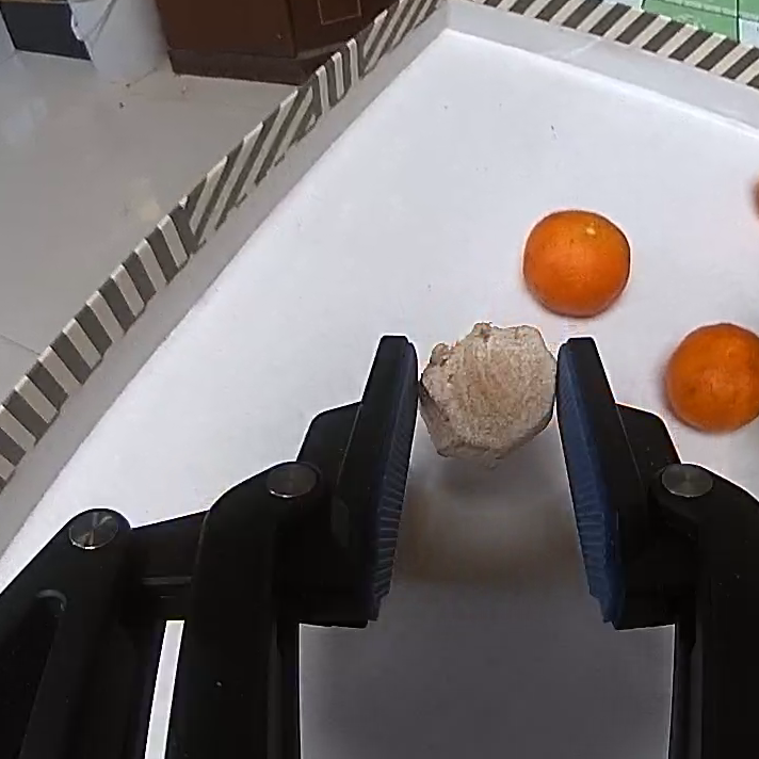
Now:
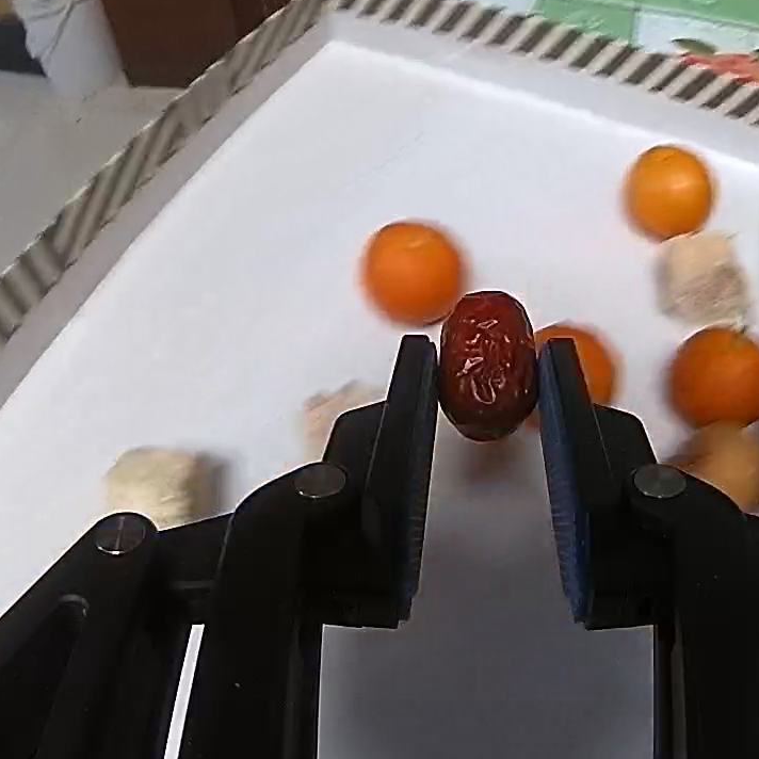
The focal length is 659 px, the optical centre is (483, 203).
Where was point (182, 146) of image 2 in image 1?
[314, 127]
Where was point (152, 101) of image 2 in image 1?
[198, 90]
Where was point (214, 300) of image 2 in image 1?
[355, 285]
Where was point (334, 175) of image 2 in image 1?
[469, 162]
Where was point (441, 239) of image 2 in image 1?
[605, 229]
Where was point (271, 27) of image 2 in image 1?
[399, 10]
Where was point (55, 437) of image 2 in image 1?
[178, 429]
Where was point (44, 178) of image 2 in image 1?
[85, 161]
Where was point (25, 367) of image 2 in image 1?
[140, 351]
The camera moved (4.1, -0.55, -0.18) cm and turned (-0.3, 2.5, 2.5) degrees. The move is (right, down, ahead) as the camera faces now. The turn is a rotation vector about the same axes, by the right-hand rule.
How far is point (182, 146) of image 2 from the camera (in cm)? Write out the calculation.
In image 1: (314, 127)
Lens distortion: too large to triangulate
Depth by eye ≈ 22.8 cm
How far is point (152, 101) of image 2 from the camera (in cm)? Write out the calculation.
In image 1: (198, 90)
Lens distortion: too large to triangulate
Depth by eye ≈ 154.8 cm
